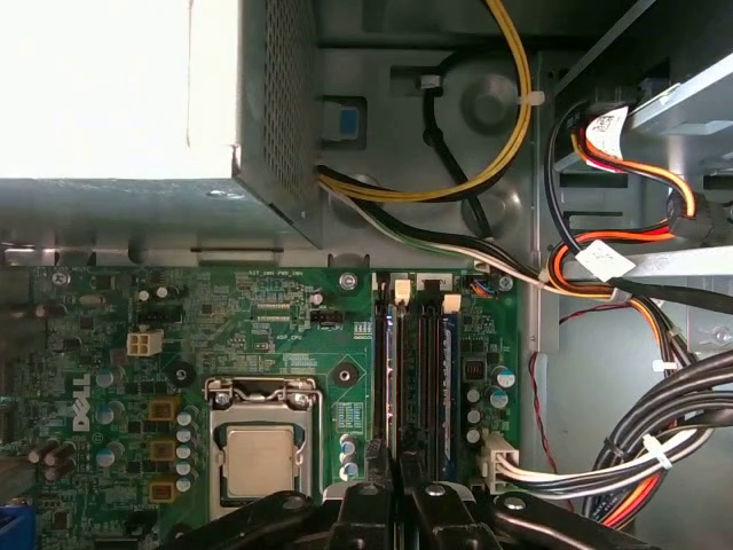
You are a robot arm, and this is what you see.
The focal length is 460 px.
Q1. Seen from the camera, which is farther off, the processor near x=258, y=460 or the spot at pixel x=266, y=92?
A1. The processor near x=258, y=460

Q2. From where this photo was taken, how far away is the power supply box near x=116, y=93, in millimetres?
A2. 67 mm

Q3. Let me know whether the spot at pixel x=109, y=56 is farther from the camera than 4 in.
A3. No

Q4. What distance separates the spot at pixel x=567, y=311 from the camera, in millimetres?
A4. 224 mm

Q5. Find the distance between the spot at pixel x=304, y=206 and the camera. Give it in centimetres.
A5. 15 cm

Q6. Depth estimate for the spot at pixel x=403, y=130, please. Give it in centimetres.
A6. 22 cm

